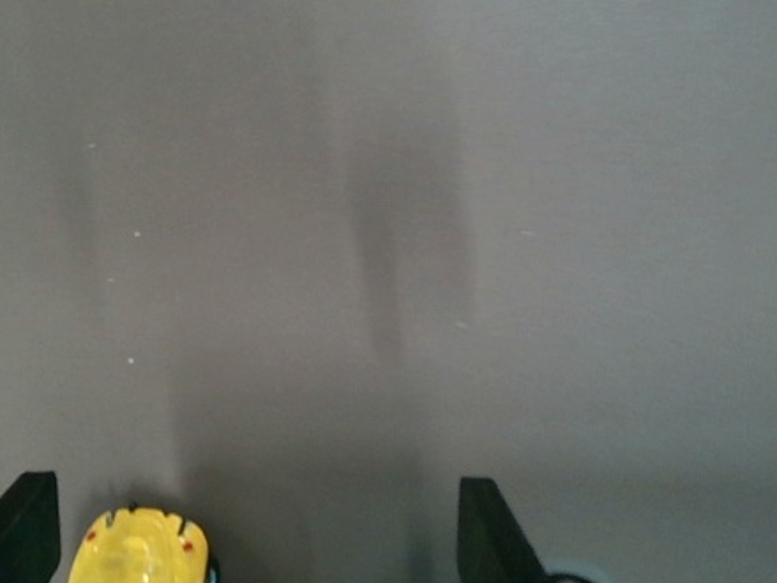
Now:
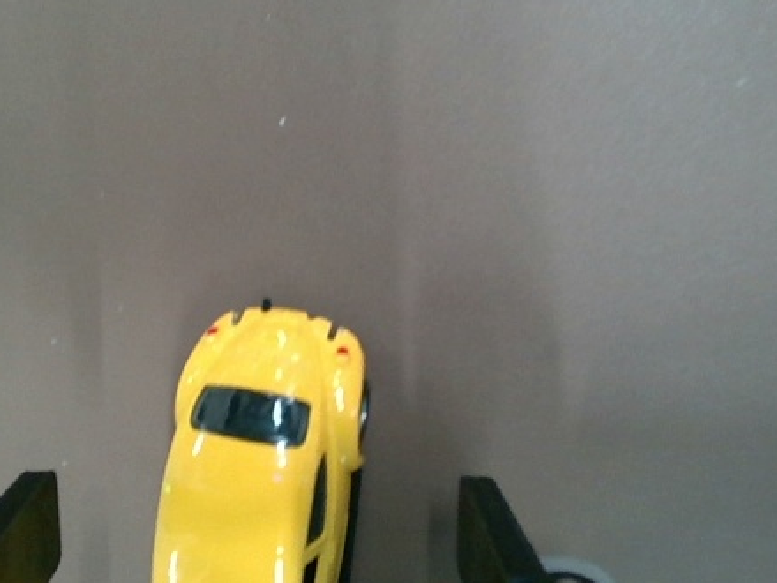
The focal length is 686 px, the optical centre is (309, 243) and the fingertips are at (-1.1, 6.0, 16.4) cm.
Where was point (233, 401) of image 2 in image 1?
out of view
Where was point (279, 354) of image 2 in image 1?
[139, 559]
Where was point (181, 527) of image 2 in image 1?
out of view
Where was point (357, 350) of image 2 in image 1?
[201, 542]
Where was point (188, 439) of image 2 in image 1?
out of view
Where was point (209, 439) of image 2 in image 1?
out of view
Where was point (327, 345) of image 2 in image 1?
[177, 542]
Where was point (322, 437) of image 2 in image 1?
out of view
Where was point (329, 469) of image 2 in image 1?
out of view
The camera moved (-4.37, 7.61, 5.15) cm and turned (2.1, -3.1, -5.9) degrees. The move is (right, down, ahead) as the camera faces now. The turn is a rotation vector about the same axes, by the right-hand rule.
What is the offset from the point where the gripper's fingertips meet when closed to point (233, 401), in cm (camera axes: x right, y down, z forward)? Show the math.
Match in image 1: out of view, so can't triangulate
Depth by eye ≈ 14.7 cm
Right of the camera = (x - centre x) * depth / focal length = (233 - 309) * 14.7 / 686 = -1.6 cm
Down from the camera = (y - centre y) * depth / focal length = (401 - 243) * 14.7 / 686 = 3.4 cm
From the fingertips = (right, down, depth) - fingertips = (-1.6, 3.4, 14.7) - (-1.1, 6.0, 16.4) = (-0.5, -2.6, -1.7) cm
If I closed now, would that point be between the fingertips? no
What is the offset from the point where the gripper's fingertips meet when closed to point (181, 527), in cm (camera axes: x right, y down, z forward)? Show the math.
Match in image 1: out of view, so can't triangulate
Depth by eye ≈ 14.4 cm
Right of the camera = (x - centre x) * depth / focal length = (181 - 309) * 14.4 / 686 = -2.7 cm
Down from the camera = (y - centre y) * depth / focal length = (527 - 243) * 14.4 / 686 = 6.0 cm
From the fingertips = (right, down, depth) - fingertips = (-2.7, 6.0, 14.4) - (-1.1, 6.0, 16.4) = (-1.6, 0.0, -2.0) cm
If I closed now, would that point be between the fingertips? yes
